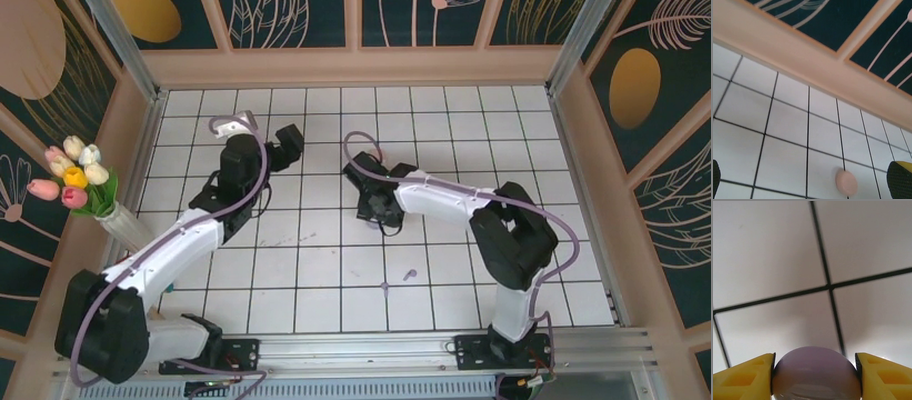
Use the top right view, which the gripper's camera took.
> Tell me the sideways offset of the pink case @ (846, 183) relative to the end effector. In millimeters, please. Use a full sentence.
I need to move sideways to line up with the pink case @ (846, 183), and the move is 91 mm to the right.
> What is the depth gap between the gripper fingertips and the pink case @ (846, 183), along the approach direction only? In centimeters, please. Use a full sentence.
The axial distance from the jaws to the pink case @ (846, 183) is 17.8 cm.
